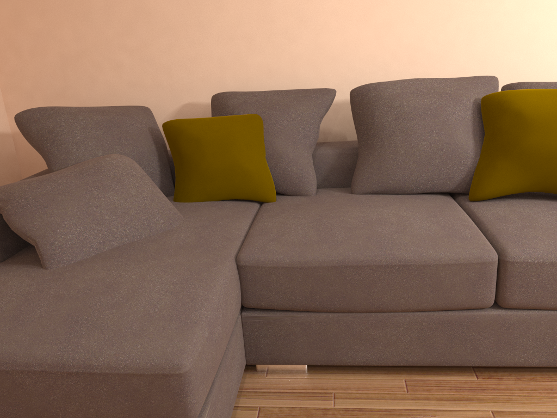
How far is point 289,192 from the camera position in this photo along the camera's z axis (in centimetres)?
262

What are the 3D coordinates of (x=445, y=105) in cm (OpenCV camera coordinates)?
(83, -52, 241)

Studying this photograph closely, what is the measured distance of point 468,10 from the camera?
282 cm

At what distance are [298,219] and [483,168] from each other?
920 mm

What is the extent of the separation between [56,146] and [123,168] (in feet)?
1.55

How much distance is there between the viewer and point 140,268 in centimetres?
176

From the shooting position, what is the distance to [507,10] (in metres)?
2.80

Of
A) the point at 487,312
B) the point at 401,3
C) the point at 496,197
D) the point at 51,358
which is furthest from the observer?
the point at 401,3

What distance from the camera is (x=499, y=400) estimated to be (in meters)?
1.81

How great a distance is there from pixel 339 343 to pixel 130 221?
101 cm

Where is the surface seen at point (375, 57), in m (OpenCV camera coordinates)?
(0.60, -0.93, 2.96)

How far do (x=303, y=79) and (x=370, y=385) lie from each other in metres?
1.89

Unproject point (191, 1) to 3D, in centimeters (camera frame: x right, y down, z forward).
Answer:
(-54, -128, 297)

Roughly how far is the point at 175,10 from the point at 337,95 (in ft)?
3.73

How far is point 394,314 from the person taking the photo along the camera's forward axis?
1.89 metres

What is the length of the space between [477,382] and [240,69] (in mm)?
2210

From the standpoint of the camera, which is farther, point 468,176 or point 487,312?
point 468,176

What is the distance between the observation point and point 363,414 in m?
1.79

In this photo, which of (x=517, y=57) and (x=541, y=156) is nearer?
(x=541, y=156)

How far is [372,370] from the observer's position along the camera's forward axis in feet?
6.65

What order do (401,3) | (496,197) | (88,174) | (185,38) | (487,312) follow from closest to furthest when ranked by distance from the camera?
(487,312), (88,174), (496,197), (401,3), (185,38)

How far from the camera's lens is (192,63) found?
10.1 feet

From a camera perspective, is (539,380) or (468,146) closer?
(539,380)
